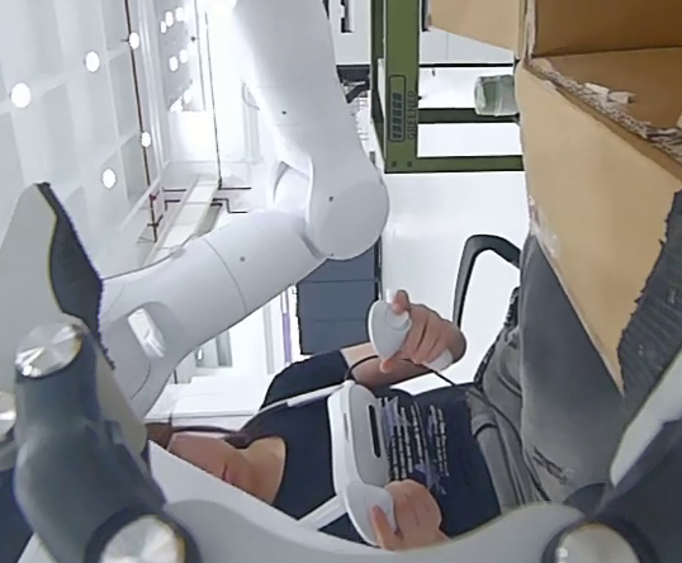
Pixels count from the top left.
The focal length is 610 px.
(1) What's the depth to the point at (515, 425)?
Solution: 898 mm
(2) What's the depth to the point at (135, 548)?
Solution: 64 mm
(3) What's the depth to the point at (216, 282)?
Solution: 571 mm
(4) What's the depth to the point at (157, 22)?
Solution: 6765 mm
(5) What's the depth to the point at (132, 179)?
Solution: 7461 mm
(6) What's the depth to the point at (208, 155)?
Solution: 7353 mm
